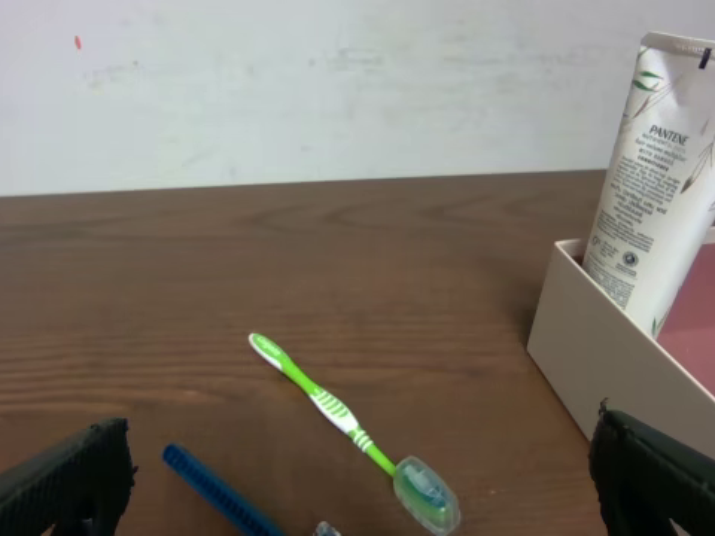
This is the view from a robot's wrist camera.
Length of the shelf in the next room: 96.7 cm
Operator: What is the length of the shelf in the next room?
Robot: 96.7 cm
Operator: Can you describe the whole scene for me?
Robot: A green and white toothbrush with a clear cover over its head lies on a brown wood-grain table, near a blue item that is partly out of frame. On the right, a white Pantene tube stands in an open box with a pink interior, and a pale wall is behind the table. Dark gripper fingers show at the lower left and lower right edges.
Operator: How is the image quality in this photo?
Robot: The scene is evenly lit, though the picture is a little soft.
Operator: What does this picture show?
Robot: It shows a gripper's view of a wooden table with a toothbrush, a blue item and a box holding a Pantene tube.
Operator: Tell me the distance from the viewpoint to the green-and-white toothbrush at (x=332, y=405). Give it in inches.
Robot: 11.6 in
